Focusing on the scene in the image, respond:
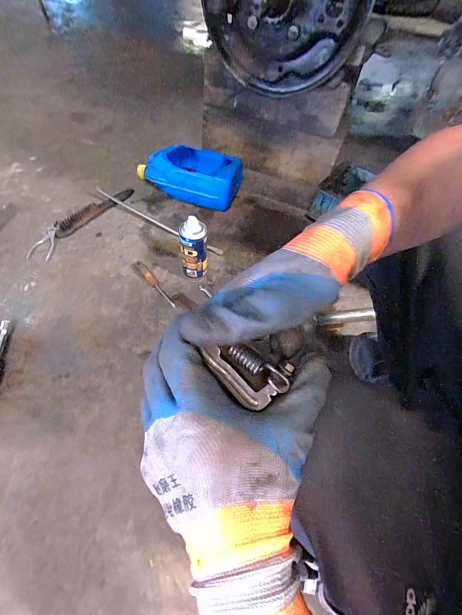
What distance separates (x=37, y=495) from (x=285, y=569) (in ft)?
1.769

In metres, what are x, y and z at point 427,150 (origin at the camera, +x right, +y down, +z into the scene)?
(0.173, -0.137, 0.255)

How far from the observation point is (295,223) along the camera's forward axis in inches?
38.70

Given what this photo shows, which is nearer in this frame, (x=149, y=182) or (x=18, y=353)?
(x=18, y=353)

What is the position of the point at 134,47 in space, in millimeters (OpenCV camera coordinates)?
(-522, -1406, 1570)

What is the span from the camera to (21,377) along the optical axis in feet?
1.981

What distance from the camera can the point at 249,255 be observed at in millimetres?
890

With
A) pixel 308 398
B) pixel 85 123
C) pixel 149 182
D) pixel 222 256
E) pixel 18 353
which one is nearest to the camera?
pixel 308 398

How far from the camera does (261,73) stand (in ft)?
2.330

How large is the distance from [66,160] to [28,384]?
0.918 metres

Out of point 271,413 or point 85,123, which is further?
point 85,123

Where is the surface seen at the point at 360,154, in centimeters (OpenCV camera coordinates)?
(56.2, -66.3, 126.1)

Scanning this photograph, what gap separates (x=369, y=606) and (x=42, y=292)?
814mm

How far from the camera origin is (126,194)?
0.925 m

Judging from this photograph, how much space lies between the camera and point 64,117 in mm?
1318

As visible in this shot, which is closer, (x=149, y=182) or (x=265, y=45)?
(x=265, y=45)

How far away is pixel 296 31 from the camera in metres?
0.606

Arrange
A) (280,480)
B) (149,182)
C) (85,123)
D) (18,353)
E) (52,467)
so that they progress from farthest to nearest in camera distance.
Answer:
(85,123) > (149,182) > (18,353) > (52,467) > (280,480)

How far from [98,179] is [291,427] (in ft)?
3.630

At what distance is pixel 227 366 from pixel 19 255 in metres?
0.847

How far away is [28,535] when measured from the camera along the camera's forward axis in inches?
18.69

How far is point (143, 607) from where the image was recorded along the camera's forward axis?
42.4 cm

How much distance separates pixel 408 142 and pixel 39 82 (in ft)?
6.201
